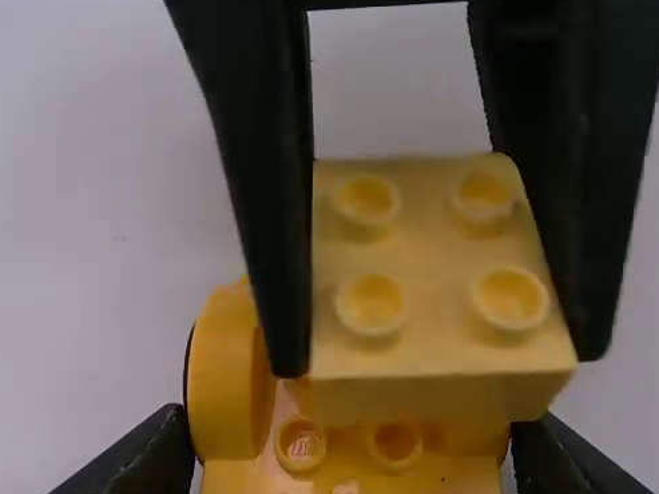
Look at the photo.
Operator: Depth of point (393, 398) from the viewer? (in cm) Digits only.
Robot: 7.0
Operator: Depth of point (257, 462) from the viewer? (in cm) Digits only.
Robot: 9.1
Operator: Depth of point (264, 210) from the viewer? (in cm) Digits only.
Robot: 6.2
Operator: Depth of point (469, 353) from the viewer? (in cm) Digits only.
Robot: 6.6
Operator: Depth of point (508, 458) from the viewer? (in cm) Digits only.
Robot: 10.8
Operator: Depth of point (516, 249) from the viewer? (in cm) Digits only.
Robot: 7.3
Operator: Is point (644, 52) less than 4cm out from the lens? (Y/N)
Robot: N
